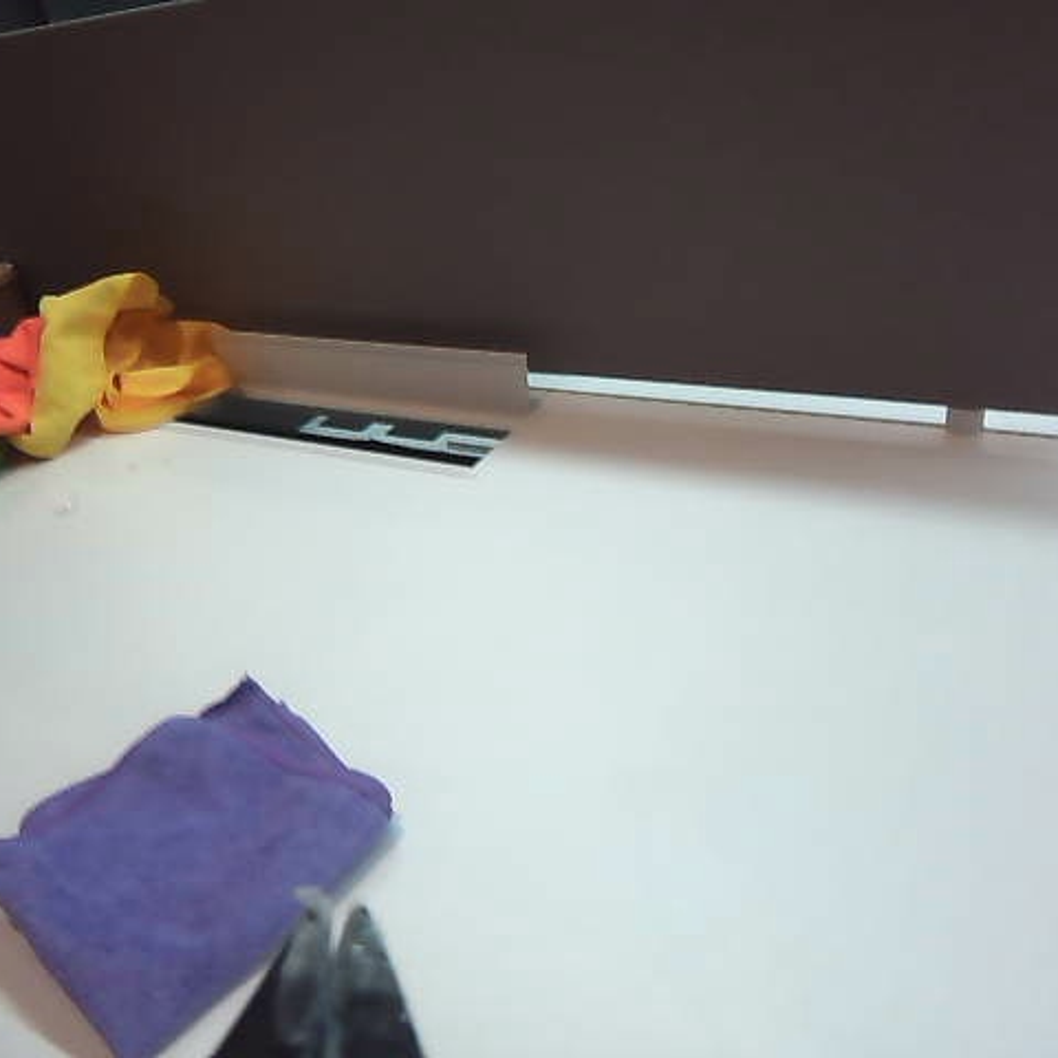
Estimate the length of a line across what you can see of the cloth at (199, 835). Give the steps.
True size ≈ 16.6 cm
Endpoints: (42, 962), (320, 738)
Size in the image = √((320 - 42)² + (962 - 738)²) = 357 px
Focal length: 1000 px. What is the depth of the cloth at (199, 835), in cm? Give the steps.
Distance from the camera = focal length · true size / size in the image = 1000 · 16.6 / 357 = 46.5 cm
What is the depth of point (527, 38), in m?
0.68
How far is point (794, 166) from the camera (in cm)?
63.7
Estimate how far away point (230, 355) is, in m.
0.99
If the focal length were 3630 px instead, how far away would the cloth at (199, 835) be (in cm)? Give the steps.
Distance from the camera = focal length · true size / size in the image = 3630 · 16.6 / 357 = 168.8 cm
